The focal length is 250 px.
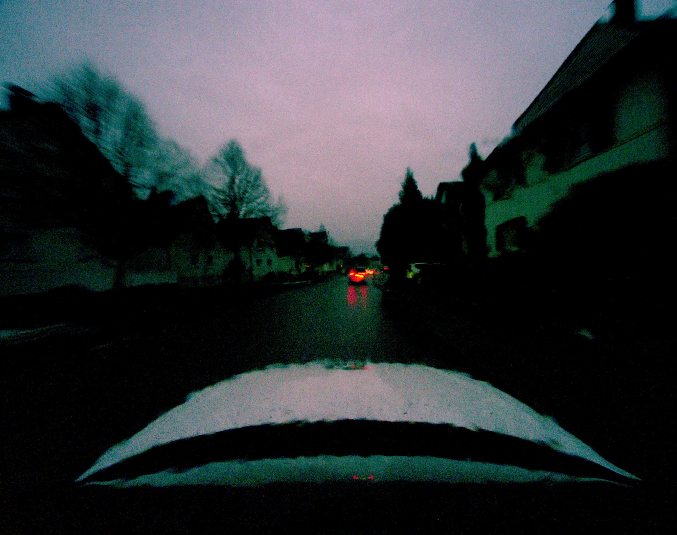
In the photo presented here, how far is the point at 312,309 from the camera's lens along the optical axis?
929 cm

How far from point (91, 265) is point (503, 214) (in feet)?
79.1

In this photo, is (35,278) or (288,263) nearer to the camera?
(35,278)

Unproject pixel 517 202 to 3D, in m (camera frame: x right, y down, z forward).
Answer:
(8.65, -3.14, 12.62)

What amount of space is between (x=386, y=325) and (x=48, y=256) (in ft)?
59.6

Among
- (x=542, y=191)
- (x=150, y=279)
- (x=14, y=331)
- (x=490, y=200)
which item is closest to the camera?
(x=14, y=331)

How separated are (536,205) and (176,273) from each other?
2370 cm

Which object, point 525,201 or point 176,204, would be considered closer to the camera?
point 176,204

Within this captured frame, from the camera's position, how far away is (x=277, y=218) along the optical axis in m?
19.1

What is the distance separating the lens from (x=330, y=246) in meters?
52.9

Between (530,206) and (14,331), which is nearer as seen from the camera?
(14,331)

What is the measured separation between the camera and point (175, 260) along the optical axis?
2229 centimetres

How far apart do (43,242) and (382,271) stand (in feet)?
198

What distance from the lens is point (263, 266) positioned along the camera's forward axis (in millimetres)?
39291

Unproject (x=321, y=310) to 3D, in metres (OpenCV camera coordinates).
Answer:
(-0.76, 1.57, 8.94)

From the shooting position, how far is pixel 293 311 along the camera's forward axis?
29.4 feet

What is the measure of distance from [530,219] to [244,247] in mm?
33551

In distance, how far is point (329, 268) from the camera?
78.1 m

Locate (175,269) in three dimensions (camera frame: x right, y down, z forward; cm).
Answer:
(-1472, 29, 2223)

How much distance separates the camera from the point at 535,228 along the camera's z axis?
719 centimetres

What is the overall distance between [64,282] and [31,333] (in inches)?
321

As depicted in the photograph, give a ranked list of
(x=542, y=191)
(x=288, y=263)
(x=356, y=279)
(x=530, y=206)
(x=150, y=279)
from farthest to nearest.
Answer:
(x=288, y=263) → (x=356, y=279) → (x=150, y=279) → (x=530, y=206) → (x=542, y=191)

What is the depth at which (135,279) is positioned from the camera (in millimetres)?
16205
